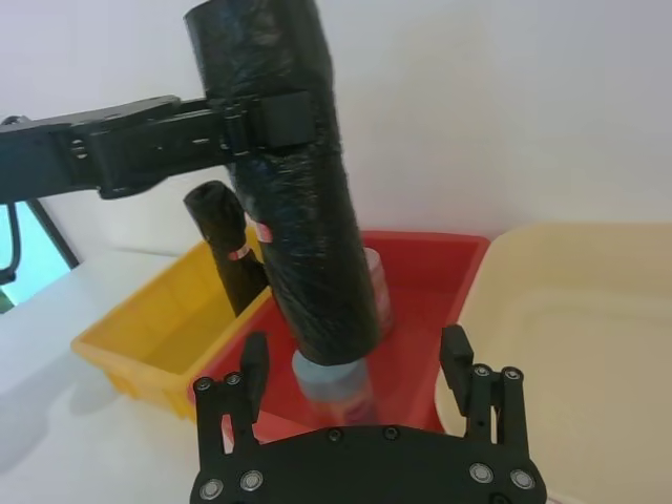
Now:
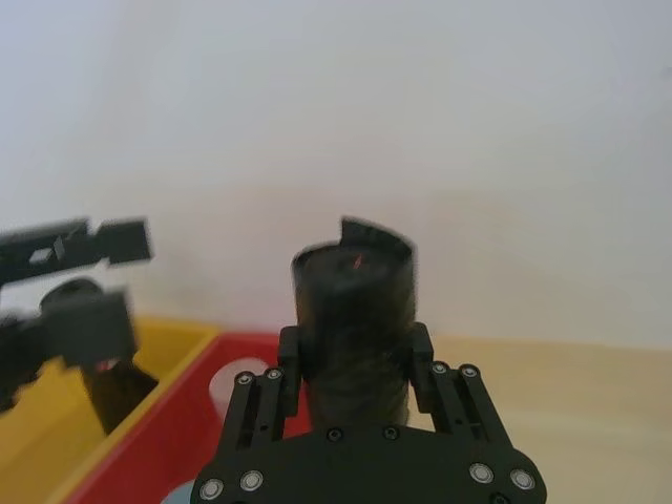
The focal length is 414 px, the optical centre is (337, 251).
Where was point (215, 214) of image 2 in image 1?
hidden
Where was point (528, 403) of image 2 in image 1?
[639, 288]
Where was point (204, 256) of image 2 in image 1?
hidden
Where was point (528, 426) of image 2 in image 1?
[638, 310]
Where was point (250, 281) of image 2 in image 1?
[355, 182]
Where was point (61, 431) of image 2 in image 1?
[202, 316]
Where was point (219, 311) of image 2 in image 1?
hidden
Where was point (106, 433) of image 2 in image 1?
[235, 315]
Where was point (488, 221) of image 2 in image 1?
[604, 93]
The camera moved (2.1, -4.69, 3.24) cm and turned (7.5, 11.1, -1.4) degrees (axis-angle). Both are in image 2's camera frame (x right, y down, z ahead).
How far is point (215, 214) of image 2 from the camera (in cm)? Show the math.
In image 1: hidden, so can't triangulate
Estimated depth ≈ 39.6 cm
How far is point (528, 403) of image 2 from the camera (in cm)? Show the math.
In image 1: (639, 288)
Lens distortion: small
Without the rotation = (639, 288) rotated by (-7.5, -11.1, 1.4) degrees = (533, 342)
Parallax in y = 342 − 403 = -61 px
Pixels from centre = 342 − 251 = 91 px
Depth = (focal length × move down − pixels from centre × move ahead) ÷ parallax = (414 × (-4.69) − 91 × 3.24) ÷ (-61) = (-1941.66 − 294.84) ÷ (-61) = -2236.5 ÷ (-61) = 36.7 cm
